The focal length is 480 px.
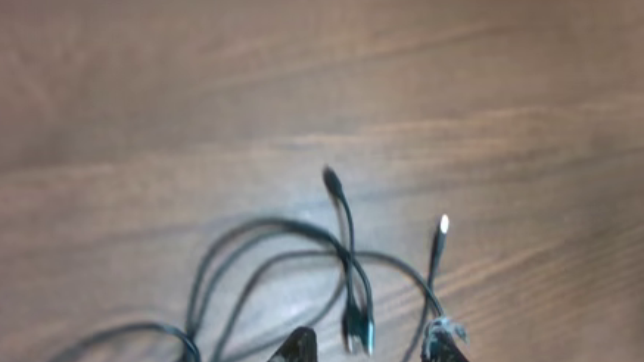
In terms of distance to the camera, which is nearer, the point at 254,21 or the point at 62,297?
the point at 62,297

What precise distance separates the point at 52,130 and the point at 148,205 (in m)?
0.11

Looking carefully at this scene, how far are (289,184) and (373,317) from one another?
0.15 metres

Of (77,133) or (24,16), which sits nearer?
(77,133)

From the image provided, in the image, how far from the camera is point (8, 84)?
47.3cm

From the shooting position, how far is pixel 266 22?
21.29 inches

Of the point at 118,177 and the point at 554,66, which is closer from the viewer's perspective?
the point at 118,177

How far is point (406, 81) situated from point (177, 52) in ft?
0.80

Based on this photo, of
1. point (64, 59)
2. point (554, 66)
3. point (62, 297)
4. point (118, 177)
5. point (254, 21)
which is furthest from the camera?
point (554, 66)

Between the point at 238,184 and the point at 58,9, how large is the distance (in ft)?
0.84

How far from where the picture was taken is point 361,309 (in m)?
0.44

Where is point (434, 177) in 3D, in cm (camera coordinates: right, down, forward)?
(12.0, -0.4, 50.0)

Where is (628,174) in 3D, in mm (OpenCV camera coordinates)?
(371, -8, 540)

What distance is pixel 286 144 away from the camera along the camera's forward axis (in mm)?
491

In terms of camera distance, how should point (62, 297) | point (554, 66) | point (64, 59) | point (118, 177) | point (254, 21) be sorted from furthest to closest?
point (554, 66) > point (254, 21) > point (64, 59) > point (118, 177) > point (62, 297)

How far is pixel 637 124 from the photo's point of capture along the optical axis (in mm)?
570

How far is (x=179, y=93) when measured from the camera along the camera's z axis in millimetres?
494

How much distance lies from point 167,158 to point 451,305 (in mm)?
305

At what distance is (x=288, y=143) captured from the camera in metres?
0.49

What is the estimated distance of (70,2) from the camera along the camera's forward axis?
1.688ft

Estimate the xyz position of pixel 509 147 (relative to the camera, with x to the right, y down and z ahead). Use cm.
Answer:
(21.4, -3.8, 52.8)

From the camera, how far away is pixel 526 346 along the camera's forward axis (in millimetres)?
448

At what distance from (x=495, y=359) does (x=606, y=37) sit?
18.43 inches
